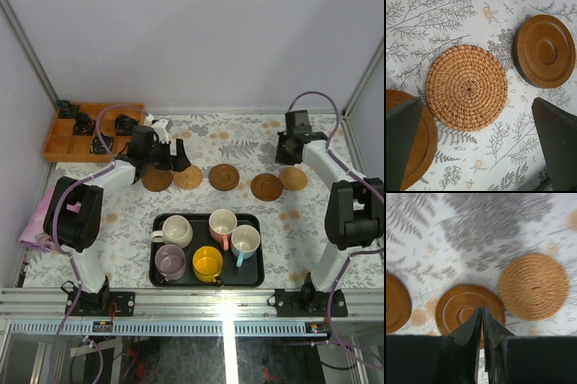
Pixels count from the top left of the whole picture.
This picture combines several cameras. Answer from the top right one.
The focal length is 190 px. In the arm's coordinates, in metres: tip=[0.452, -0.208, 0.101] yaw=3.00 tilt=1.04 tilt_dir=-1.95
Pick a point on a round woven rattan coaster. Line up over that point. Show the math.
Round woven rattan coaster: at (467, 88)
Where the gripper would land: (451, 100)
Error right in the image ≈ 0.020 m
Error up in the image ≈ 0.015 m
Image right, in the arm's axes = (cos(yaw), sin(yaw)) = (cos(3.00), sin(3.00)) = (-0.990, 0.141)
Image up, in the arm's axes = (-sin(yaw), cos(yaw)) = (-0.141, -0.990)
Move = error right * image right + error up * image up = 0.020 * (-0.990, 0.141) + 0.015 * (-0.141, -0.990) = (-0.022, -0.012) m
Target = tip + move = (0.452, -0.208) + (-0.022, -0.012) = (0.430, -0.220) m
Length of the move = sqrt((-0.022)^2 + (-0.012)^2) = 0.025 m
Already lined up (within 0.02 m)? 0.025 >= 0.02, so no
